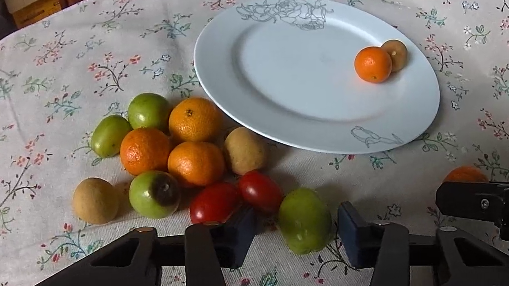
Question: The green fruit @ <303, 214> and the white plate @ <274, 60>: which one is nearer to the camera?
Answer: the green fruit

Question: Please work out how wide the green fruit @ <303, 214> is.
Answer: about 27 mm

